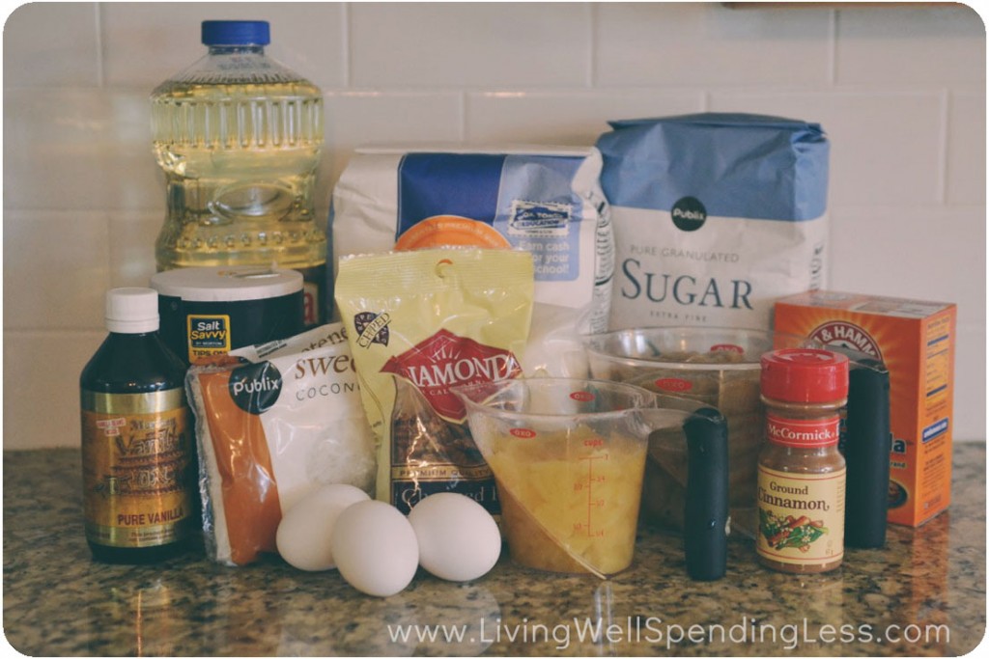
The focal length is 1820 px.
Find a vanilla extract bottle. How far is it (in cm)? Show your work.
Location: (136, 440)
Edge pixels: (130, 288), (140, 562)
Size in pixels = √((140 - 130)² + (562 - 288)²) = 274 px
Real size ≈ 14.8 cm
Depth = focal length × real size / size in pixels = 1820 × 14.8 / 274 = 98.3 cm
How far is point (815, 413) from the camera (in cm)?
97.4
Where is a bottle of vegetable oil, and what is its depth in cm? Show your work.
Location: (240, 160)
Edge pixels: (219, 21), (309, 323)
Size in pixels = √((309 - 219)² + (323 - 21)²) = 315 px
Real size ≈ 20.0 cm
Depth = focal length × real size / size in pixels = 1820 × 20.0 / 315 = 115.6 cm
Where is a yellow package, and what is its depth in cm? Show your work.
Location: (433, 356)
Edge pixels: (407, 511), (442, 249)
Size in pixels = √((442 - 407)² + (511 - 249)²) = 264 px
Real size ≈ 14.9 cm
Depth = focal length × real size / size in pixels = 1820 × 14.9 / 264 = 102.7 cm
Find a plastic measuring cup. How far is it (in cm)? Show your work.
Location: (590, 470)
Edge pixels: (467, 423), (725, 516)
Size in pixels = √((725 - 467)² + (516 - 423)²) = 274 px
Real size ≈ 14.6 cm
Depth = focal length × real size / size in pixels = 1820 × 14.6 / 274 = 97.0 cm
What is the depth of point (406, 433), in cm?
101.5
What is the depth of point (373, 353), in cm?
101.7
